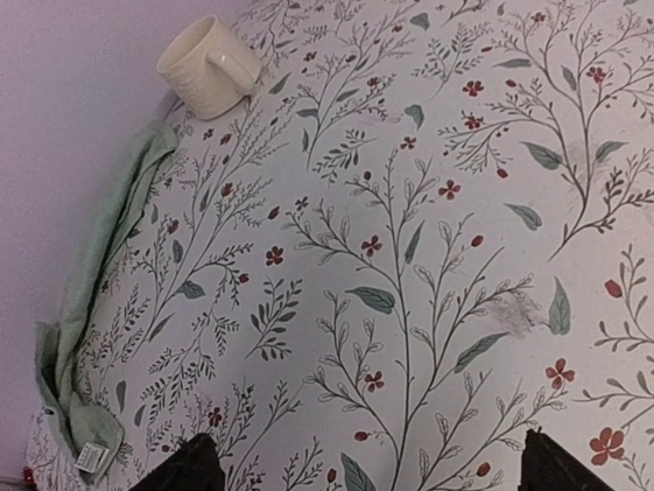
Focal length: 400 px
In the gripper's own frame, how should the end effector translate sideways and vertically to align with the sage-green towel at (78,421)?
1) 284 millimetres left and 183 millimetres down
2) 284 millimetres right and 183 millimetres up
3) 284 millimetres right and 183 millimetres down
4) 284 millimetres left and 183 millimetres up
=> 1) 284 millimetres left and 183 millimetres down
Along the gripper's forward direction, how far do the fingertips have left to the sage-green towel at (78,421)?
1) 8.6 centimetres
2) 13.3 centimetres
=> 2) 13.3 centimetres
